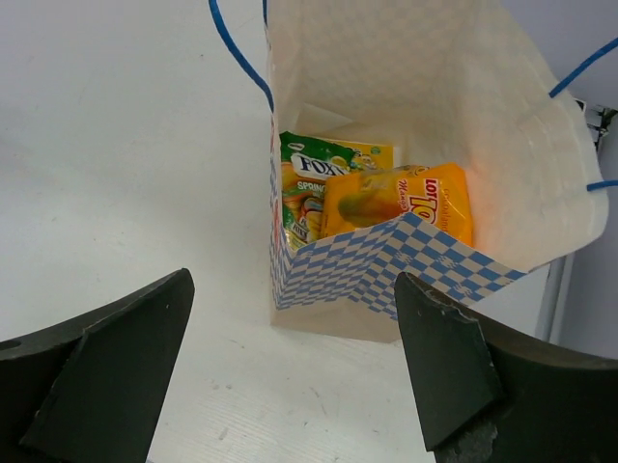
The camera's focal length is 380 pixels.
[request] The orange-yellow pouch at [401, 203] or the green-white pouch at [319, 158]: which one is farther away from the camera?
[reply] The green-white pouch
[request] Pixel [569, 106] or pixel [54, 355]: which one is farther away from the camera?
[reply] Pixel [569, 106]
[request] Pixel [91, 124] or pixel [472, 240]: which one is farther away from the camera?
[reply] Pixel [91, 124]
[request] Pixel [490, 373] or pixel [422, 25]: which one is farther away from the camera?
[reply] Pixel [422, 25]
[request] The green-white pouch at [319, 158] and the orange-yellow pouch at [401, 203]: distance? [cm]
[reply] About 12.9 cm
